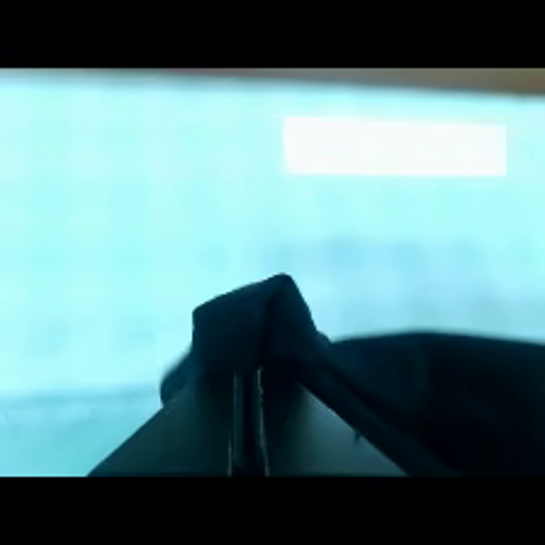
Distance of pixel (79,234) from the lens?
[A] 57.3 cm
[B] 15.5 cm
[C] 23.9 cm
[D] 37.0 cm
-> A
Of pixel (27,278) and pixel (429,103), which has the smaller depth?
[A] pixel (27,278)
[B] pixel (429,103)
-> A
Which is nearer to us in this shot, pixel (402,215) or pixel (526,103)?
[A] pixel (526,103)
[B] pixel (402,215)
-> B
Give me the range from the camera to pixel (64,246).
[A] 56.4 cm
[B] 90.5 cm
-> A
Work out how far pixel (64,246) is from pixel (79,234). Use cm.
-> 1.9 cm
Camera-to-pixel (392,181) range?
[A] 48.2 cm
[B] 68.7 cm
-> B
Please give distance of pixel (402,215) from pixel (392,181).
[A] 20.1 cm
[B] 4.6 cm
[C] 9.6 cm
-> B
